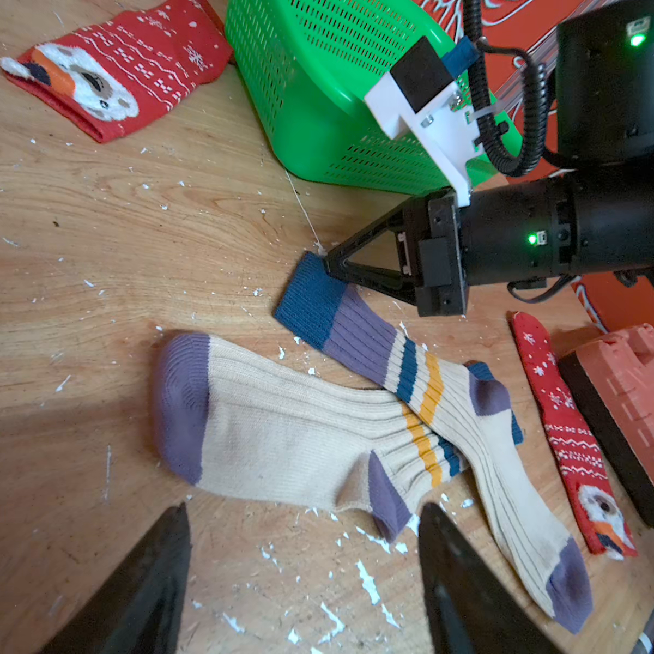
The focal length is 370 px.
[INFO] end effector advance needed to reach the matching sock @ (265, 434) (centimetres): 9
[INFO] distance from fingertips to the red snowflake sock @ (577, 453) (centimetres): 40
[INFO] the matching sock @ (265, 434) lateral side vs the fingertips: left
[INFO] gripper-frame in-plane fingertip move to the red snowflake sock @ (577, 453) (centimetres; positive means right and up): [28, -19]
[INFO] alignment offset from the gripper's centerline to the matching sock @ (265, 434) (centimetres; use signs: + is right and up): [-2, -6]
